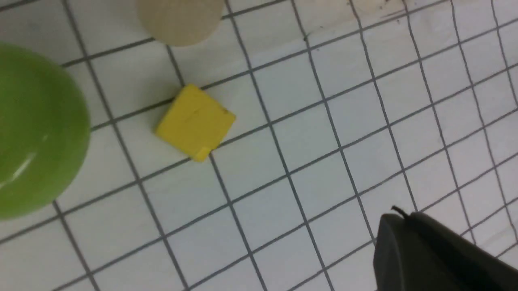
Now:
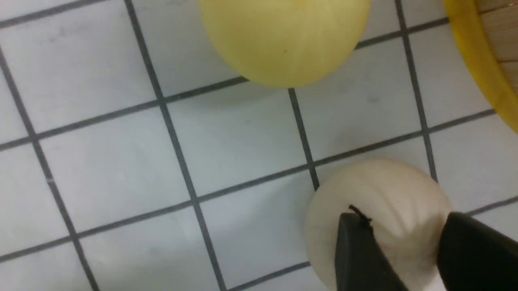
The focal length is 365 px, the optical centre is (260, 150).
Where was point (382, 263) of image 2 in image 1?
on the gripper
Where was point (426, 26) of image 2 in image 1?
out of view
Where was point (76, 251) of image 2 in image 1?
out of view
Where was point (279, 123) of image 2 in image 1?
out of view
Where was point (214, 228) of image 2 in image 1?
[81, 20]
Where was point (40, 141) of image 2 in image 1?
out of view
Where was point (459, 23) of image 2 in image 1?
out of view
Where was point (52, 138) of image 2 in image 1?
out of view
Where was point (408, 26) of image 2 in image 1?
out of view
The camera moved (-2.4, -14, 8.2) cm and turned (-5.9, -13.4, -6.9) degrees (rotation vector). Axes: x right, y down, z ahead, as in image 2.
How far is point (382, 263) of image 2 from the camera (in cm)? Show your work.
In image 1: it moves with the camera, so can't triangulate
Depth ≈ 8.9 cm
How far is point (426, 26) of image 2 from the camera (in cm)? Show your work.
In image 1: out of view, so can't triangulate
Depth ≈ 14.0 cm
